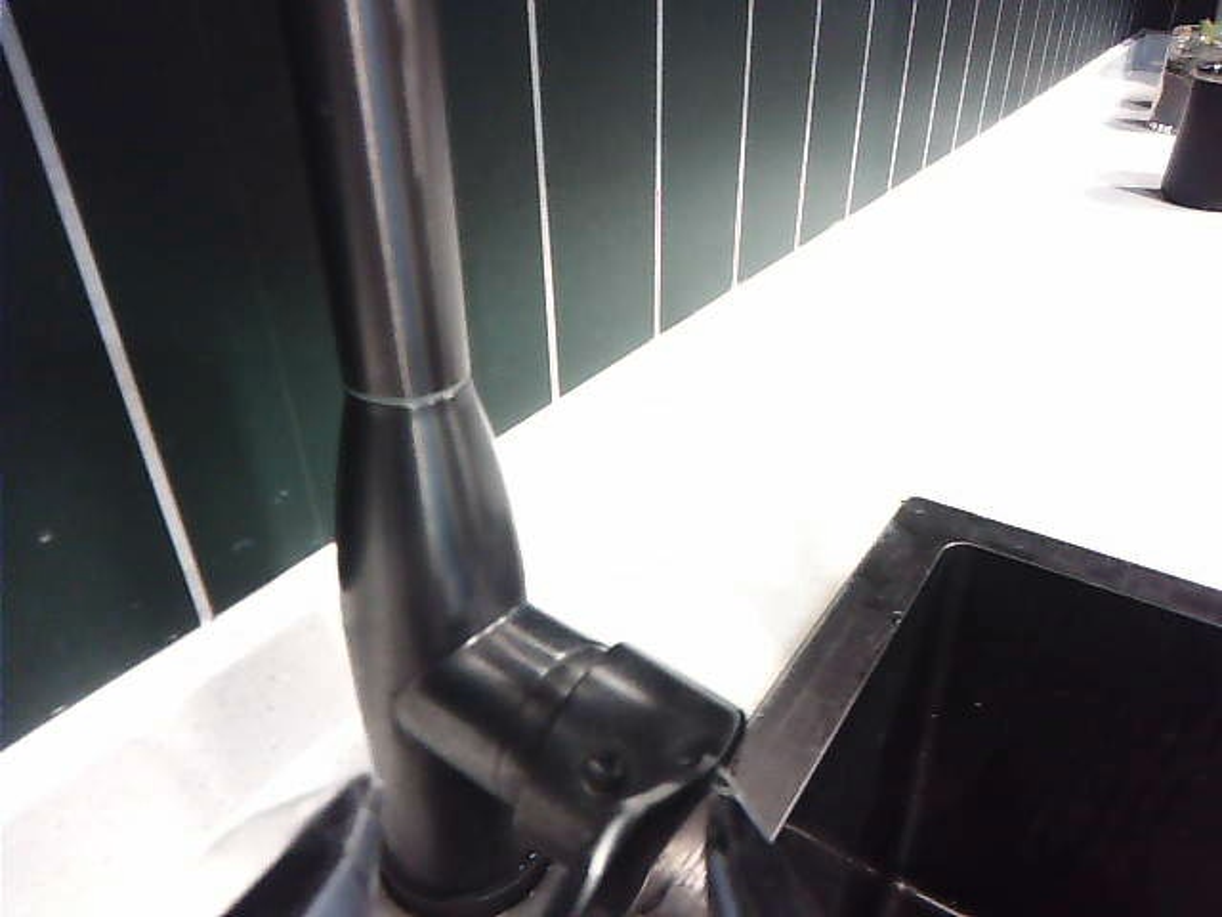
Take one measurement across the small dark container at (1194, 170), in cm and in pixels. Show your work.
Physical size: about 10.2 cm
Opposite edges: (1191, 88), (1191, 207)
Size in pixels = 207 - 88 = 119 px
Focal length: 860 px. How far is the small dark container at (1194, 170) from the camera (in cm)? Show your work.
Depth = focal length * physical size / size in pixels = 860 * 10.2 / 119 = 73.7 cm
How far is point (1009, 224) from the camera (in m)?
0.745
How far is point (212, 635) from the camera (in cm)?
23.5
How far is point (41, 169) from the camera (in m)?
0.172
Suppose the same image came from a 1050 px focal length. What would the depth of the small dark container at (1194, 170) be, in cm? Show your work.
Depth = focal length * physical size / size in pixels = 1050 * 10.2 / 119 = 90.0 cm
